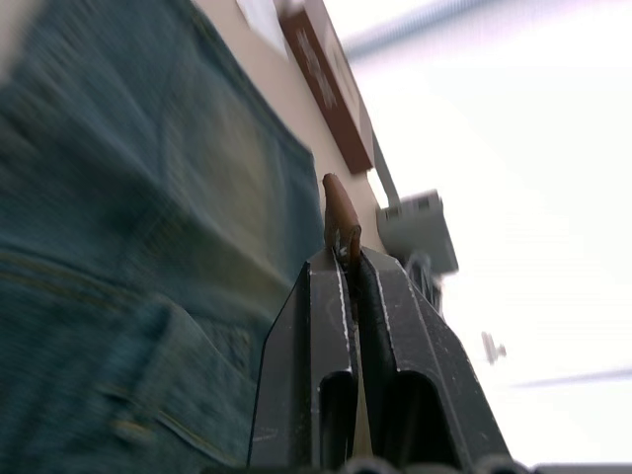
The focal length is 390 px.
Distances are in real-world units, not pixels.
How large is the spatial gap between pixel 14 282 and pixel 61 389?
0.04 meters

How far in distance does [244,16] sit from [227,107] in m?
0.16

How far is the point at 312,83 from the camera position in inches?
20.52

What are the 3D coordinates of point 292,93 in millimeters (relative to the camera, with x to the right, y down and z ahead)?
(-27, -176, 482)

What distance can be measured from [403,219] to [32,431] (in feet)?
2.03

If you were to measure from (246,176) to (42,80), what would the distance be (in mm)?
158

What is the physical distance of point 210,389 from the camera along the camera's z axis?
0.625 ft

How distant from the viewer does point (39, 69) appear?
6.18 inches

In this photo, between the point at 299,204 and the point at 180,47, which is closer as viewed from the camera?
the point at 180,47

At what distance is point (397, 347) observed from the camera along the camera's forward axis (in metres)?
0.06

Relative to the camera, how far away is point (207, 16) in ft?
1.10

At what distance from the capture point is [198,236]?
0.22 metres

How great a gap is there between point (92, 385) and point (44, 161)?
0.09 m

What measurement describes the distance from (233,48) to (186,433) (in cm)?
32.8

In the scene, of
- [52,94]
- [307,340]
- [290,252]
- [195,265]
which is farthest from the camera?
[290,252]

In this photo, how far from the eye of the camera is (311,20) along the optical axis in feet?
1.58

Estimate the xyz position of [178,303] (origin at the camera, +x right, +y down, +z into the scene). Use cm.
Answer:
(-6.7, 3.4, 19.1)

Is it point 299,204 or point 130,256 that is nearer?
point 130,256

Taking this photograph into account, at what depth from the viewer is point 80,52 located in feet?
0.59

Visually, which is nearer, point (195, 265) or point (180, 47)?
point (195, 265)

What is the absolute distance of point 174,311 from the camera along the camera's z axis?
0.615ft

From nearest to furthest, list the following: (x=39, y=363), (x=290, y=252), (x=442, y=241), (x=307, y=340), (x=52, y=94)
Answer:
1. (x=307, y=340)
2. (x=39, y=363)
3. (x=52, y=94)
4. (x=290, y=252)
5. (x=442, y=241)

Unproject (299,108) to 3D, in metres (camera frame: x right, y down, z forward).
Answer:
(-0.019, -0.161, 0.492)
